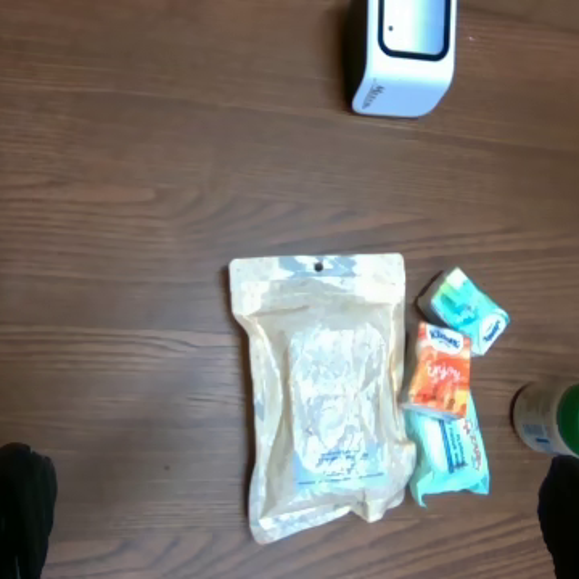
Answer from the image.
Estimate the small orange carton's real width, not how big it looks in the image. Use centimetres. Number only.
4.9
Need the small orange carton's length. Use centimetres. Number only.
7.5
